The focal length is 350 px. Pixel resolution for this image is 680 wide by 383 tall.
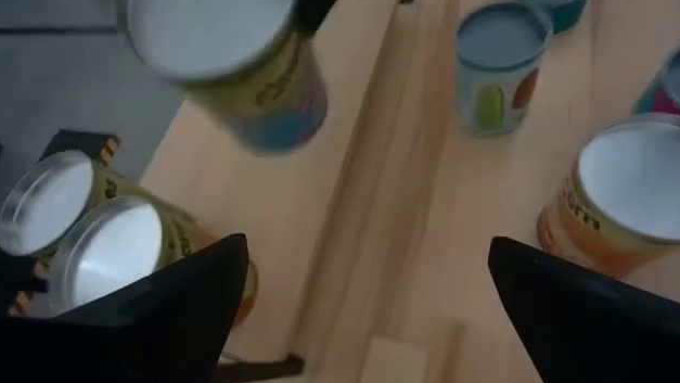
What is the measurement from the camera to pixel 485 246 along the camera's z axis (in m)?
0.263

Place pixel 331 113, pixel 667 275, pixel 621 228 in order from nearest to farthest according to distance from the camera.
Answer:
1. pixel 621 228
2. pixel 667 275
3. pixel 331 113

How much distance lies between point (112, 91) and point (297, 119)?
227.9 cm

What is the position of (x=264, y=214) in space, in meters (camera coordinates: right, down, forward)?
(-0.060, 0.018, 0.279)

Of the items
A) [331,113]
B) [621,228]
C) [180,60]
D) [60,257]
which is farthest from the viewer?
[331,113]

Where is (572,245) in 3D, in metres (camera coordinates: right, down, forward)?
(0.139, 0.032, 0.206)

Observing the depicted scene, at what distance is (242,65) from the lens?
12.3cm

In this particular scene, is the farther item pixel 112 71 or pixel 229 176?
pixel 112 71

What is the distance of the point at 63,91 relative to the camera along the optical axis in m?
2.120

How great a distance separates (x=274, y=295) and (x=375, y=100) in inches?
8.20

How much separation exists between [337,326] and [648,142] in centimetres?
22.4

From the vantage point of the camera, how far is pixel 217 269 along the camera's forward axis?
0.083m

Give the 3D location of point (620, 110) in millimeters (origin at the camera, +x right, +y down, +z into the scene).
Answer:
(224, -65, 274)

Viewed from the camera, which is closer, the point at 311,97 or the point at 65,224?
the point at 311,97

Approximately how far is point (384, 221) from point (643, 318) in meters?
0.235

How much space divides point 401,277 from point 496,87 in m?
0.154

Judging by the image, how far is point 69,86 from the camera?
2123 mm

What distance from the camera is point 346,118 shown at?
0.297m

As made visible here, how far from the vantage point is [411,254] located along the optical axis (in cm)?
27.7

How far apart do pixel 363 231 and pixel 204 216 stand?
0.134 m

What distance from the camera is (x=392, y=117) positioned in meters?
0.334

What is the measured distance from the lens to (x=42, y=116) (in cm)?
207.5

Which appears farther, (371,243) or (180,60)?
(371,243)
